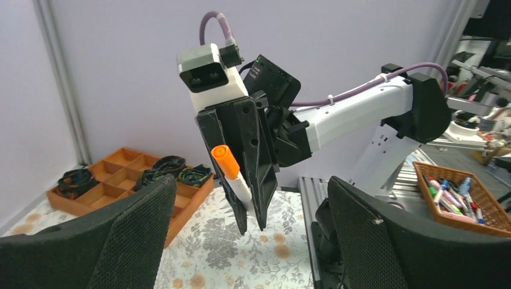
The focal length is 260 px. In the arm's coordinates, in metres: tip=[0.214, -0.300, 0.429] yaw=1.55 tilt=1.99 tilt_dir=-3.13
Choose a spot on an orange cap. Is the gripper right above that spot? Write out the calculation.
Orange cap: pixel (225, 161)
Spot straight below the gripper: below the picture
Offset right in the picture ≈ -0.020 m
Offset up in the picture ≈ 0.035 m
Picture right, in the arm's axes = (cos(yaw), sin(yaw)) = (cos(1.55), sin(1.55)) = (0.021, 1.000)
Picture up, in the arm's axes = (-sin(yaw), cos(yaw)) = (-1.000, 0.021)
Move = offset right * picture right + offset up * picture up = -0.020 * (0.021, 1.000) + 0.035 * (-1.000, 0.021) = (-0.035, -0.019) m
Goal = tip + move = (0.214, -0.300) + (-0.035, -0.019) = (0.179, -0.319) m
Distance to move = sqrt((-0.035)^2 + (-0.019)^2) = 0.040 m
Lined up (within 0.02 m)? 0.040 >= 0.02, so no
